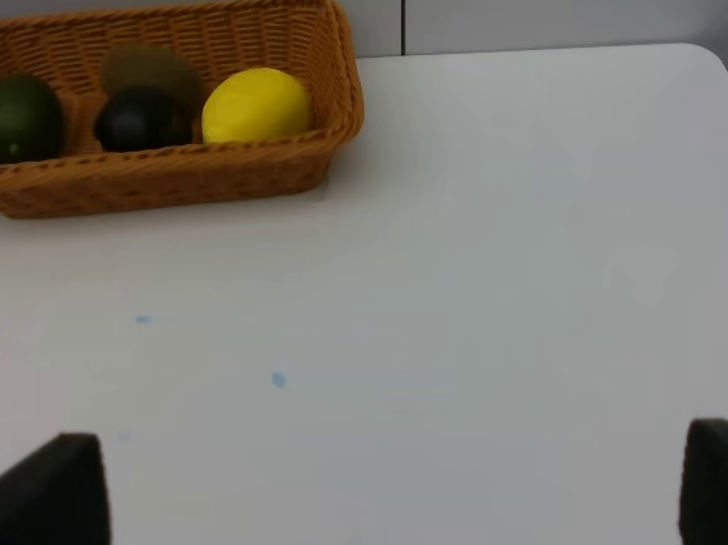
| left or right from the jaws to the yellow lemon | left |
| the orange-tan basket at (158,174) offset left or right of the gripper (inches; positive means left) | 5.5 |
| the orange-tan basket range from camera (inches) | 19.2 |
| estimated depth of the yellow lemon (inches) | 20.3 |
